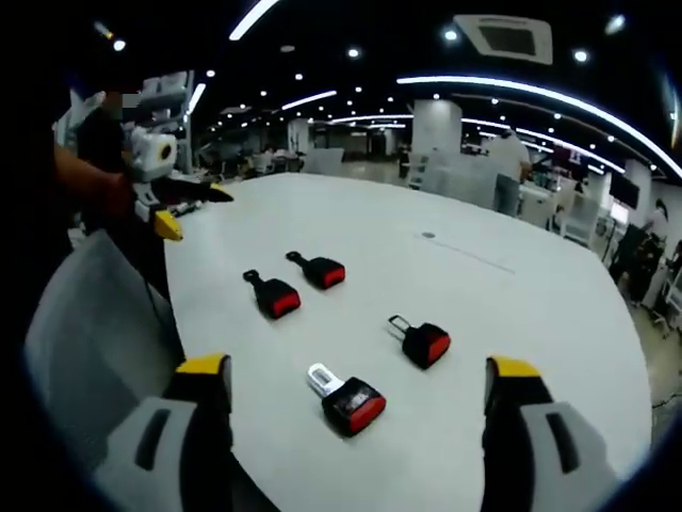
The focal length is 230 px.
How far into the scene is point (290,408), counting from the camera? (in centimetres) Round it. 19 cm
Estimate the depth separation of point (393,161) relative to point (464,309). (in centimetres) Round it. 544 cm
Report the depth value at point (434,260). (in centimetres) Round it. 47 cm
For this image, determine the depth of point (406,258). (in centimetres) Round it. 48 cm
How far into the scene is point (269,159), counting from the camera? (in centimetres) Round it. 468 cm
Is point (304,171) in excess of 300 cm from the lens? no
What is the distance between point (304,171) and point (434,260), measured point to point? (in centimetres) Round it. 162 cm
